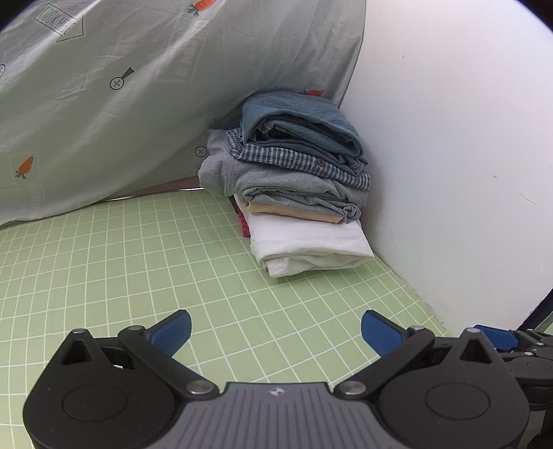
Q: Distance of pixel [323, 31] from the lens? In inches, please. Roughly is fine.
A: 16 inches
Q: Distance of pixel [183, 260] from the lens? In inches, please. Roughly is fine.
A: 17 inches
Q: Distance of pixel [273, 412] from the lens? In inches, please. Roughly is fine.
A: 2 inches
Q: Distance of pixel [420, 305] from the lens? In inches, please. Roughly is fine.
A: 18 inches
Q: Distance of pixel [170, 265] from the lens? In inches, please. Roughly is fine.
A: 17 inches
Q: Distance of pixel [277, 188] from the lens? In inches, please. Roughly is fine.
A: 16 inches
